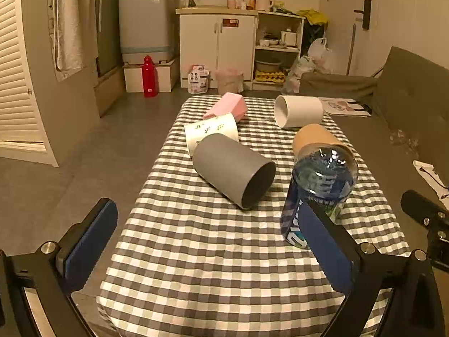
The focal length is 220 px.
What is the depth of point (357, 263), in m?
0.055
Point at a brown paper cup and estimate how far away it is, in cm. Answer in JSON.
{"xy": [314, 133], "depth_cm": 30.5}
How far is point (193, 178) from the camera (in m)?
0.328
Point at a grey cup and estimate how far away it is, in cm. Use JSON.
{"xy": [236, 170], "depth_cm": 25.6}
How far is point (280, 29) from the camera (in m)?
2.008
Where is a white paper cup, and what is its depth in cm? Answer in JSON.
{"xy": [294, 111], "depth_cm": 43.2}
